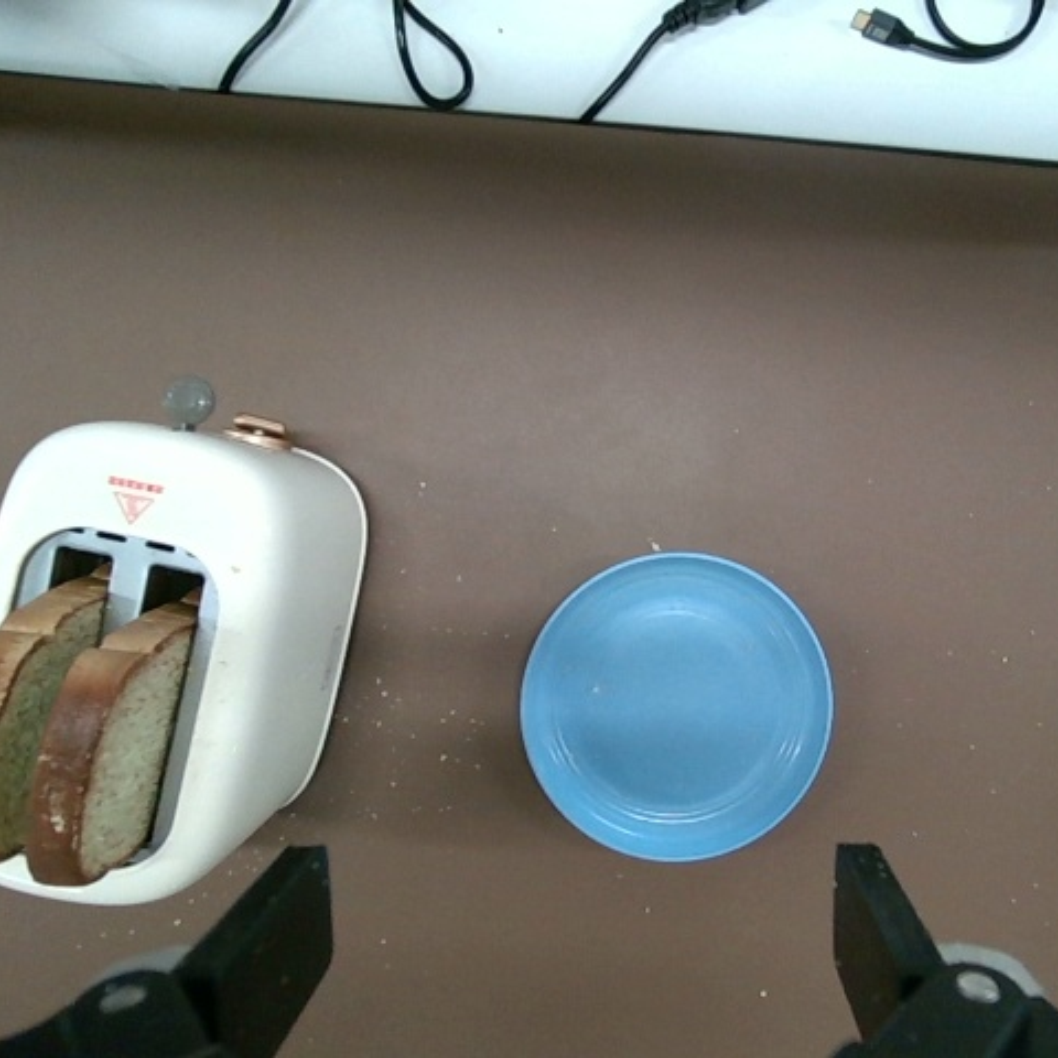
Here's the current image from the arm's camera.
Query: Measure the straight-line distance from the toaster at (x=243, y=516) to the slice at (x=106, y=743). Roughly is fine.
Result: Close to 11 cm.
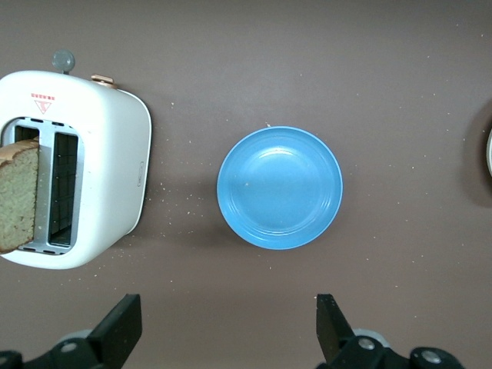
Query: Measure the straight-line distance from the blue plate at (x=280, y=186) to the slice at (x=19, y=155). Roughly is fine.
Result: Close to 34 cm.
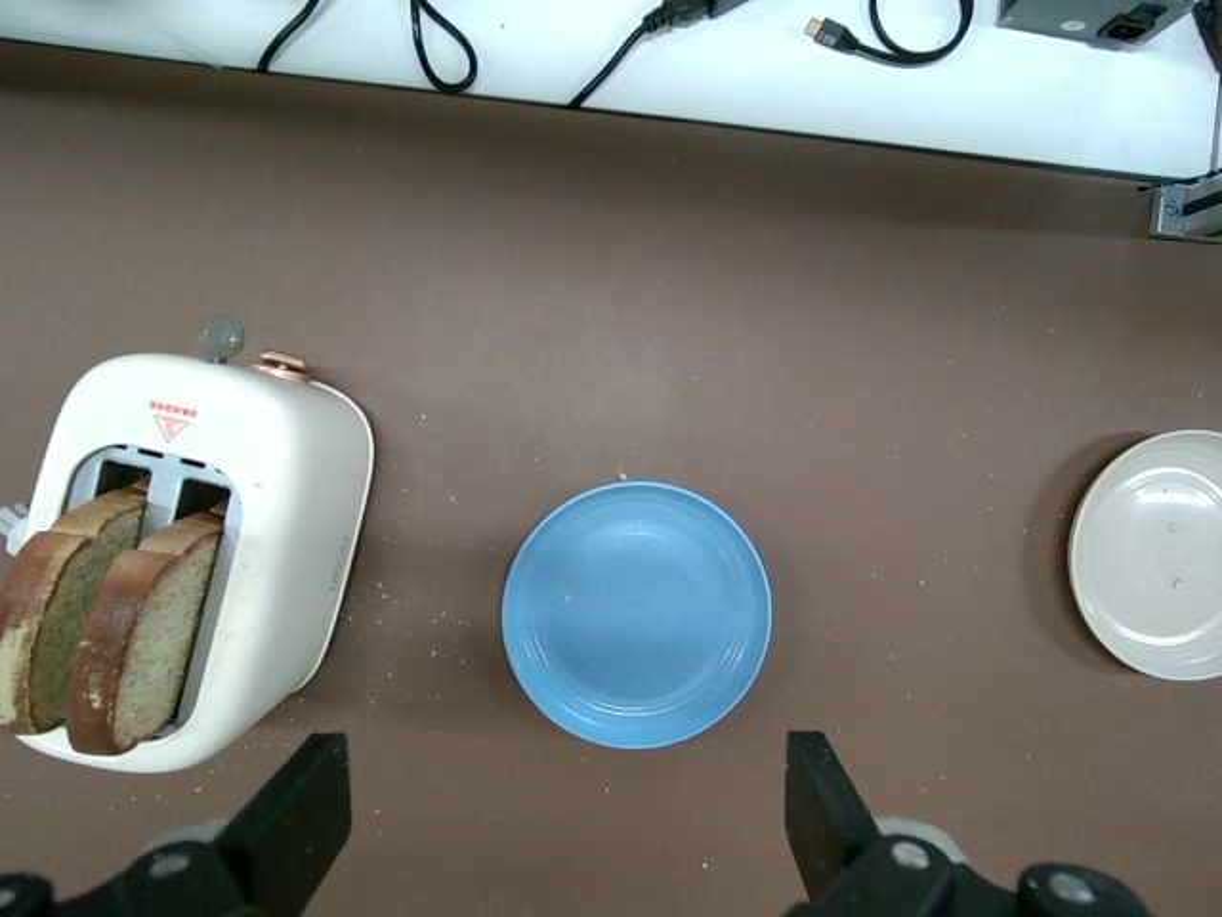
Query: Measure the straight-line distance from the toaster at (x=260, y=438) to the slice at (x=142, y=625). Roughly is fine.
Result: Close to 11 cm.
